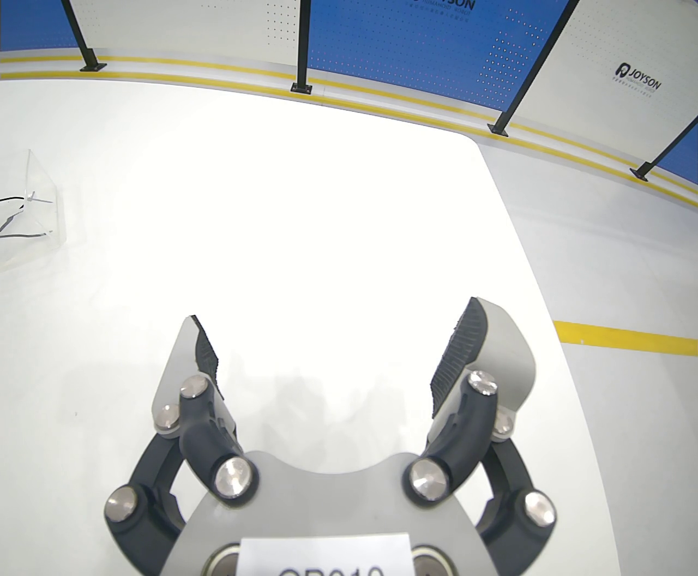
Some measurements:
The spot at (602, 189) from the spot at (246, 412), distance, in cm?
250.3 cm

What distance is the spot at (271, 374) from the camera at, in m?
Close to 0.189 m.

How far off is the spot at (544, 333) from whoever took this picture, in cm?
Depth: 23.1 cm.

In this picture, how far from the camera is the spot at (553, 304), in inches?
It's 40.8 in away.

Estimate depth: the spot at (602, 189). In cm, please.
164.3 cm.

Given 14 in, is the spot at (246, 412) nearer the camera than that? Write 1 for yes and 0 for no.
1

